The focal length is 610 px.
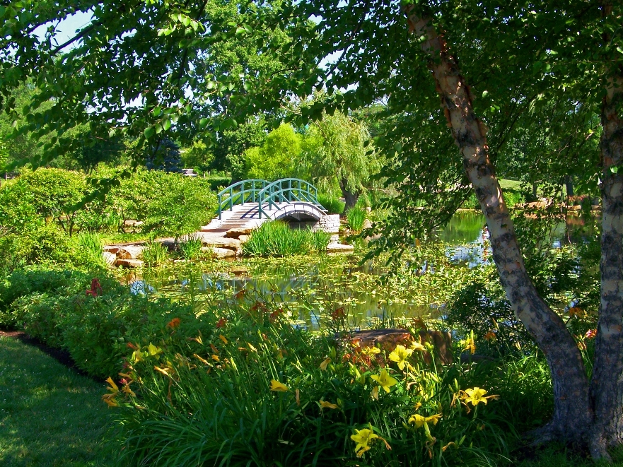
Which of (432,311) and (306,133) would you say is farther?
(306,133)

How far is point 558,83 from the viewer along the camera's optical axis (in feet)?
12.5

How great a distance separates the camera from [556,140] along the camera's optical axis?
203 inches

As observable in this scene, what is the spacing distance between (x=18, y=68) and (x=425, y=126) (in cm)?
271

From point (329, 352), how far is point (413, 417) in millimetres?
773

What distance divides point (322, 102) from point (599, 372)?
86.2 inches

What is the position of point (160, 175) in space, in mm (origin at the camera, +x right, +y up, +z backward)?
(-4232, 1621, -16925)

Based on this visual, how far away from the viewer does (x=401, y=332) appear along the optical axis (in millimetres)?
4541

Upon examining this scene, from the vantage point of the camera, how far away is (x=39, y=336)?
22.9ft

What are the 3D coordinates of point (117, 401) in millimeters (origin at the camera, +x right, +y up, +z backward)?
(-1133, -980, -3524)

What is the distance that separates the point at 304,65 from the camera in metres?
3.48

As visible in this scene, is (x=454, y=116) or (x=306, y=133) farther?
(x=306, y=133)

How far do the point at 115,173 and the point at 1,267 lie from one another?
668 cm

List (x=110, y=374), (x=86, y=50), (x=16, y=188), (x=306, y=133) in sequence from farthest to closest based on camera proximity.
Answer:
1. (x=306, y=133)
2. (x=16, y=188)
3. (x=110, y=374)
4. (x=86, y=50)

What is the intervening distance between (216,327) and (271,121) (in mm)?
1715

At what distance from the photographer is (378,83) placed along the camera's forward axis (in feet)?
13.6

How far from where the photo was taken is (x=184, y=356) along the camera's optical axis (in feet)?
12.1

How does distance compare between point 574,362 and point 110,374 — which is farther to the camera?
point 110,374

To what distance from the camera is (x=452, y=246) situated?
16.9 m

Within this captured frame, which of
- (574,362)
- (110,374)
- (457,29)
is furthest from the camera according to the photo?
(110,374)

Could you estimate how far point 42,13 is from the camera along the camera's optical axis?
8.60 ft

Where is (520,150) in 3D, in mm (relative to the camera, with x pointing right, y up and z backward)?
(2053, 821, -5967)

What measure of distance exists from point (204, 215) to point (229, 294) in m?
8.97
